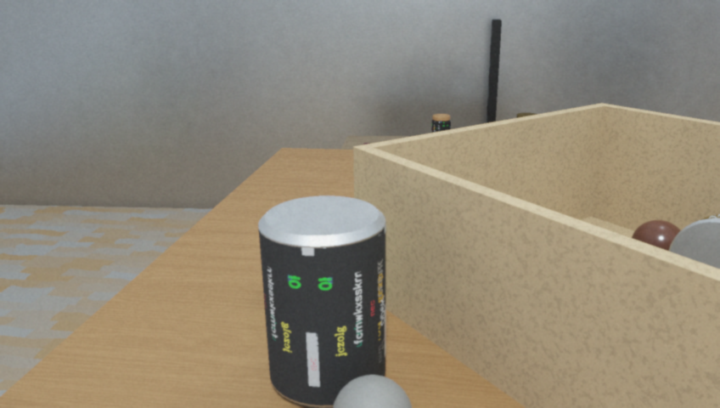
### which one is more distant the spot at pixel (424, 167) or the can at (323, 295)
The spot at pixel (424, 167)

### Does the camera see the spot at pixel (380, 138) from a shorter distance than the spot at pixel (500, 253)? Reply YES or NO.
NO

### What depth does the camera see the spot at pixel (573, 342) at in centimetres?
Roughly 31.6 cm

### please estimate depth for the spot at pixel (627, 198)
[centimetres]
Roughly 59.9 cm

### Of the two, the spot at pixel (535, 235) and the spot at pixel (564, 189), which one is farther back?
The spot at pixel (564, 189)

